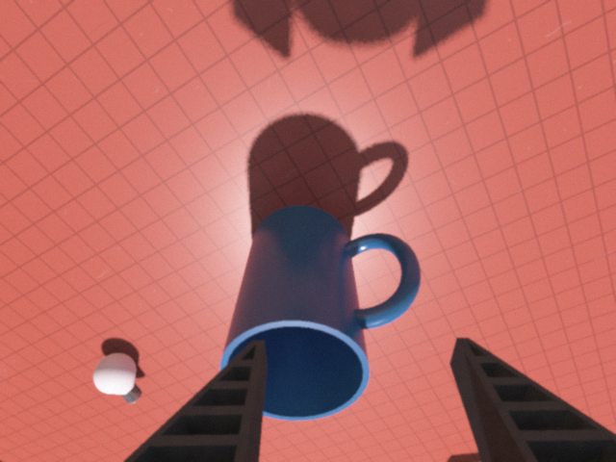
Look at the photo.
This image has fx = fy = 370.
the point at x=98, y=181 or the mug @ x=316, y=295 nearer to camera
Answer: The mug @ x=316, y=295.
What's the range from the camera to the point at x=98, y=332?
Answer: 12 inches.
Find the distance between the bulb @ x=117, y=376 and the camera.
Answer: 12 inches.
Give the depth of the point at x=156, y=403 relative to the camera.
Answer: 14 inches.
